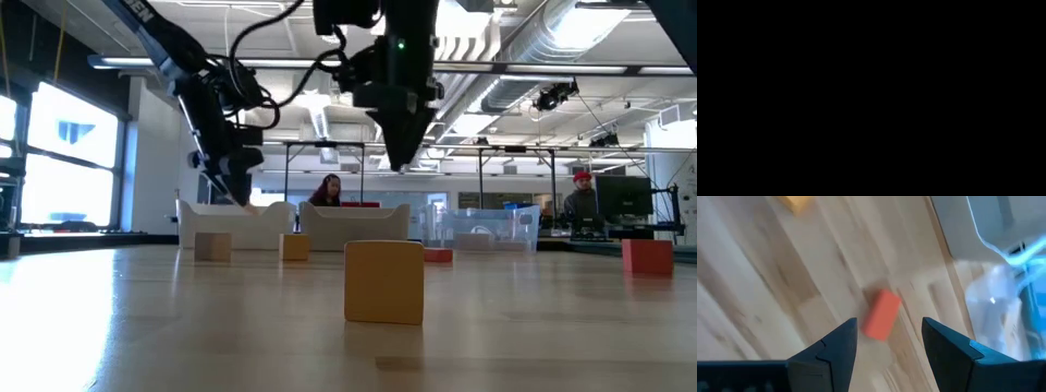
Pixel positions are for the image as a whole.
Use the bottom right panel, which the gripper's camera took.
[request] Are my fingertips within 15 centimeters of the red block at pixel 881,314? Return JSON.
[reply] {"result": true}
